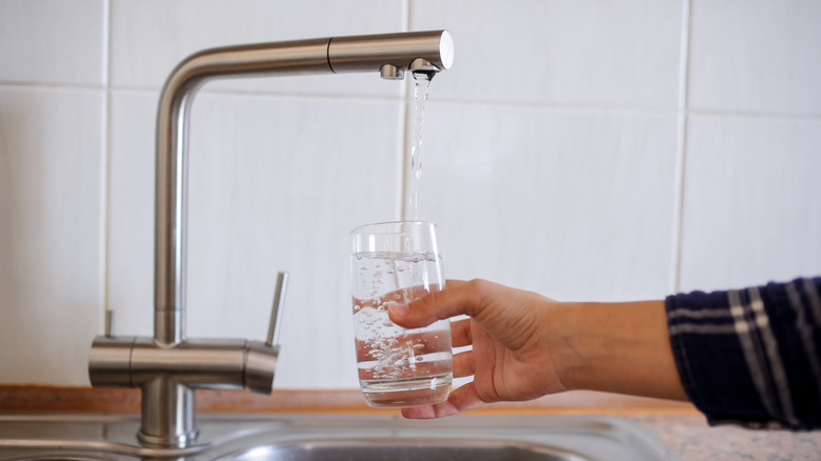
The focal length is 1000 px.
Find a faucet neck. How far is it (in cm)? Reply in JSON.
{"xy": [251, 66], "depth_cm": 79.2}
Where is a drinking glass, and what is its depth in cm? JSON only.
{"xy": [380, 337], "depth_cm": 69.7}
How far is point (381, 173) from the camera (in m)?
0.983
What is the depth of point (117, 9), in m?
0.951
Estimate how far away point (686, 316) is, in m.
0.675
